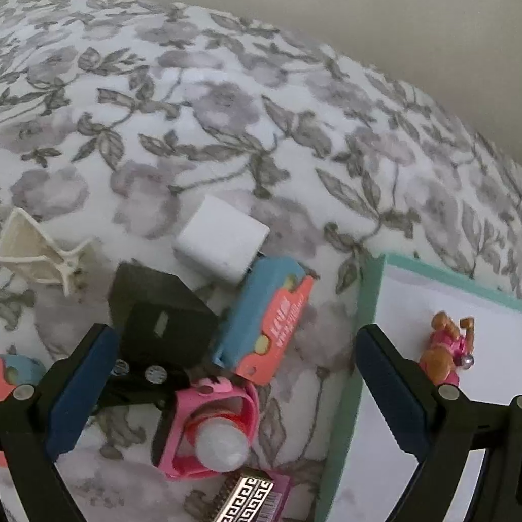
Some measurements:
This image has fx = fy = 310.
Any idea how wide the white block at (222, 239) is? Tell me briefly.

Around 4.3 cm, I'd say.

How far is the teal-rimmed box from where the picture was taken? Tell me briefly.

It's 12.8 cm away.

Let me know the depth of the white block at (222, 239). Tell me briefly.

17.7 cm or so.

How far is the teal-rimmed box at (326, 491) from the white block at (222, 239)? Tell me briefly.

Estimated: 16.1 cm.

